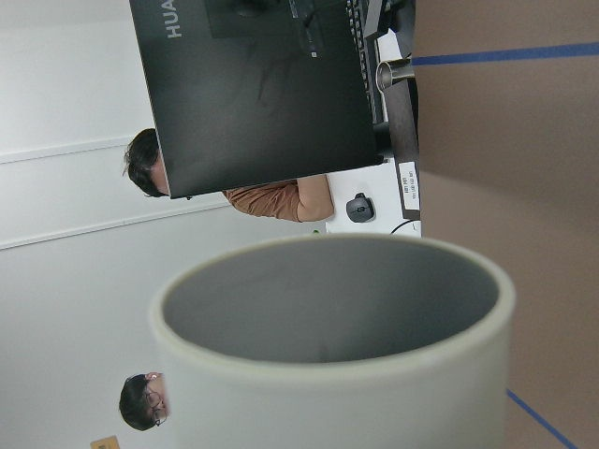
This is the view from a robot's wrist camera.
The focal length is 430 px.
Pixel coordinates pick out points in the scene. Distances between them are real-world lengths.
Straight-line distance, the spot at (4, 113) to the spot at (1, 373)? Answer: Approximately 1.40 metres.
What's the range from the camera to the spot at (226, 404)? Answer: Approximately 0.08 metres.
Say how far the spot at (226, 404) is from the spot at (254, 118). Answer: Somewhere around 0.56 metres.
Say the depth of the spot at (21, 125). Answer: Around 2.10 metres.
